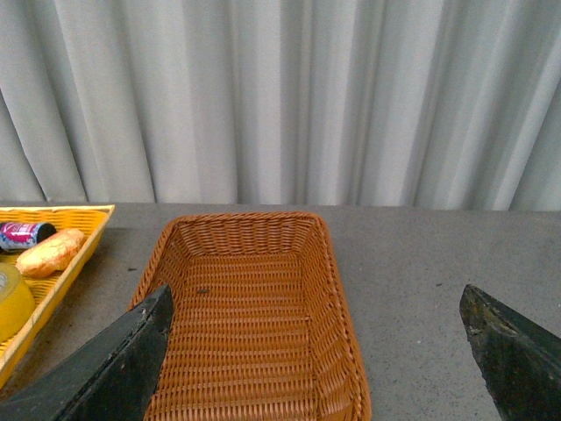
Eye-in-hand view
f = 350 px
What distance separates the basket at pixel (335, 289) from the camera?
That's 15.9 in.
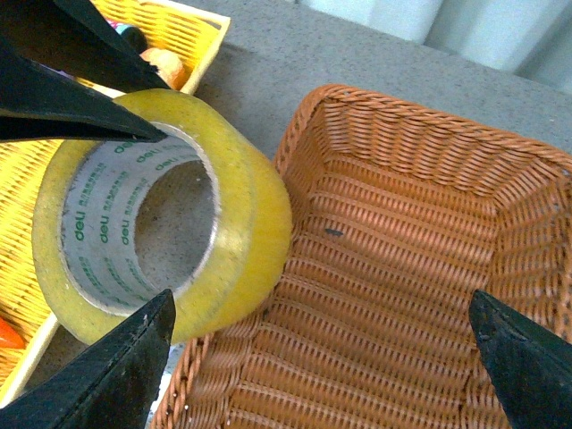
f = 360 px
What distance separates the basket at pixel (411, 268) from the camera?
That's 12.0 in.
